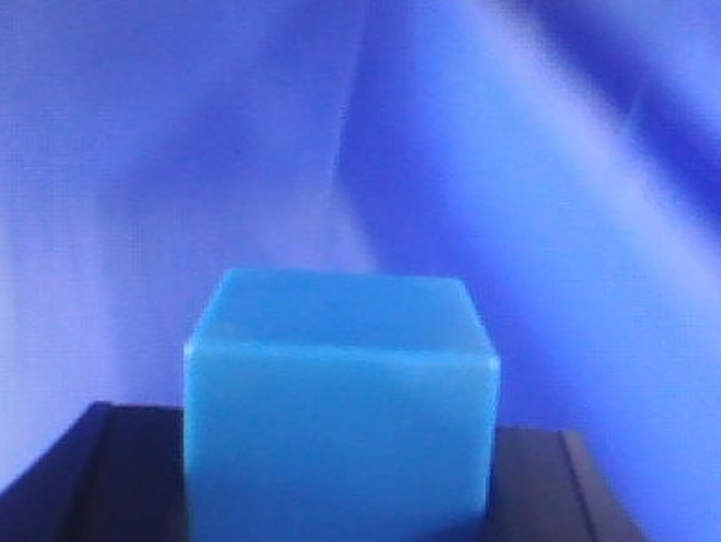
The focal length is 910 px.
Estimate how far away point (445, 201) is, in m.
0.40
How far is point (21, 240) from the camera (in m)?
0.47
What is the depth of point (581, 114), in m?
0.32
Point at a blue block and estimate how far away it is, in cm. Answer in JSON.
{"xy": [341, 388], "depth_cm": 9.7}
